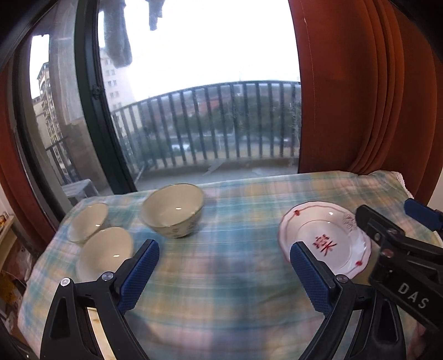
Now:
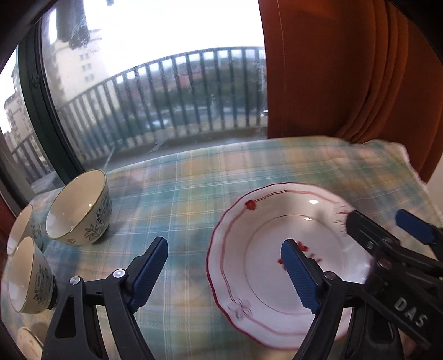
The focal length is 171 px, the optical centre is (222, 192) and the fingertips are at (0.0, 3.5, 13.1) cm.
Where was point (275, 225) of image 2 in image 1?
[310, 225]
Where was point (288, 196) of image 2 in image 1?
[317, 209]
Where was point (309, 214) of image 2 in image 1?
[328, 220]
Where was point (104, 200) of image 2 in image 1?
[203, 205]
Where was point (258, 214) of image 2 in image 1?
[301, 218]
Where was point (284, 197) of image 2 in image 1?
[314, 209]
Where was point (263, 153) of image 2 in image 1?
[299, 183]
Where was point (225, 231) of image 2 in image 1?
[286, 226]
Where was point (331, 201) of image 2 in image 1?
[342, 212]
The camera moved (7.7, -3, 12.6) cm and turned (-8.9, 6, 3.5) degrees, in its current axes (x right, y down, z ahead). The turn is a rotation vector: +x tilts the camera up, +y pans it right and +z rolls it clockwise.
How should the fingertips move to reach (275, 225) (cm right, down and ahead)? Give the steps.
Same point in image 1: (310, 225)
Lens distortion: too large to triangulate
Estimated depth ≈ 18.0 cm
Right of the camera ≈ 5.9 cm
Down from the camera ≈ 3.6 cm
From the fingertips = (right, down, depth) - fingertips = (5.9, 3.6, 18.0) - (0.0, 3.5, 13.1) = (5.9, 0.1, 4.9) cm
If I closed now, would that point be between the fingertips? no
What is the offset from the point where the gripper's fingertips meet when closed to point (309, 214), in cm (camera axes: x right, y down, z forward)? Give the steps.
Same point in image 1: (328, 220)
Lens distortion: too large to triangulate
Estimated depth ≈ 17.8 cm
Right of the camera ≈ 10.0 cm
Down from the camera ≈ 2.5 cm
From the fingertips = (right, down, depth) - fingertips = (10.0, 2.5, 17.8) - (0.0, 3.5, 13.1) = (10.0, -1.0, 4.7) cm
If I closed now, would that point be between the fingertips? no
